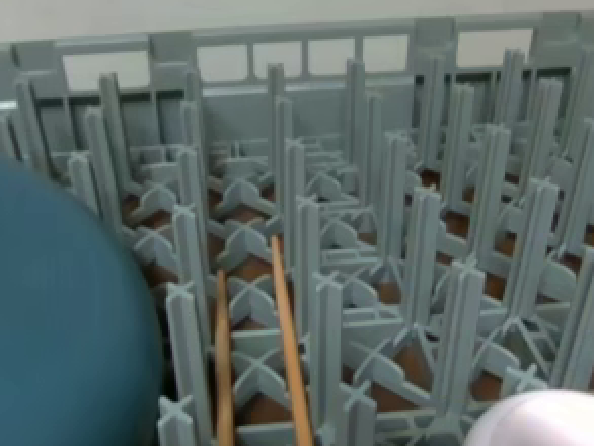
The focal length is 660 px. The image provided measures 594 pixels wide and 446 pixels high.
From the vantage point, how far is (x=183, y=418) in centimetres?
19.2

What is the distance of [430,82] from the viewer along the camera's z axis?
18.60 inches

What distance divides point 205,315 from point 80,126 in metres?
0.231

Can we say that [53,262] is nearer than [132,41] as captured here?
Yes

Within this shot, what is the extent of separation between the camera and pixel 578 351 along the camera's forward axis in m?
0.278

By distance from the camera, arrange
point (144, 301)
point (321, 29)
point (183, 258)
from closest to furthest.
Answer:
1. point (144, 301)
2. point (183, 258)
3. point (321, 29)

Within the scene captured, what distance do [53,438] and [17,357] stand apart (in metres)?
0.027

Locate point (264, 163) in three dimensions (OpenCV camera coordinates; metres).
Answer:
(-0.023, -0.043, 0.467)

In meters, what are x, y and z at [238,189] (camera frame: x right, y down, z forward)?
(-0.039, -0.023, 0.435)

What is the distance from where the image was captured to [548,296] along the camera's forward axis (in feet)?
1.174

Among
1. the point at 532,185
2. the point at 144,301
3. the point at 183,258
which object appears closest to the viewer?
the point at 144,301

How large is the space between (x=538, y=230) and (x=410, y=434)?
0.363 feet

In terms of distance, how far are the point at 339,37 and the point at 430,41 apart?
0.066 m

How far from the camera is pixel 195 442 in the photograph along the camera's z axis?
20.2 cm

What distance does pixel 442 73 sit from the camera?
1.551ft

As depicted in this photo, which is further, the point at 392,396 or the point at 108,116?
the point at 108,116

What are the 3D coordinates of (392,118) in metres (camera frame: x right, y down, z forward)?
(0.069, -0.077, 0.478)

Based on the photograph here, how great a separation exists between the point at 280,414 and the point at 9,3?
1.417 ft

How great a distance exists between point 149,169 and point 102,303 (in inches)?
9.15

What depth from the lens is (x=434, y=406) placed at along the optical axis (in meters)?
0.292

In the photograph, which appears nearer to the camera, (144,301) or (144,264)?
(144,301)

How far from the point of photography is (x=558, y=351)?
29.1cm

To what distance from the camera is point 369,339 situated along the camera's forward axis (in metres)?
0.332
